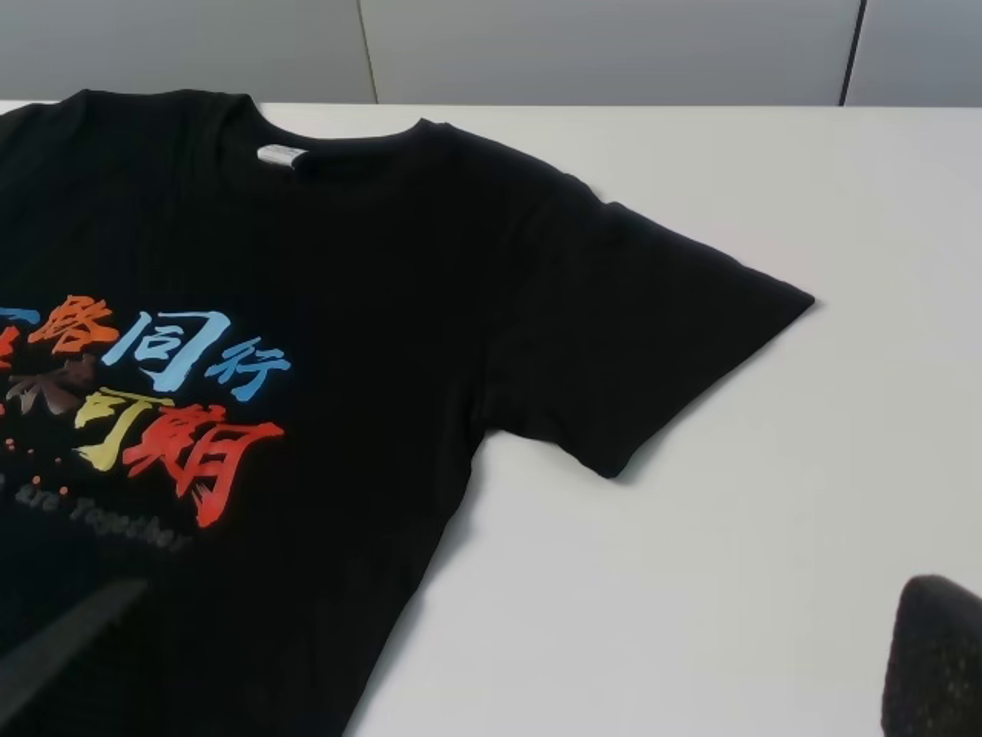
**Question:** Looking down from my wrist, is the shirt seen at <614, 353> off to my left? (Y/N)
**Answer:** N

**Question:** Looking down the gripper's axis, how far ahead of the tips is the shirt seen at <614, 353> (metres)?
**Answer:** The shirt seen at <614, 353> is 0.349 m ahead.

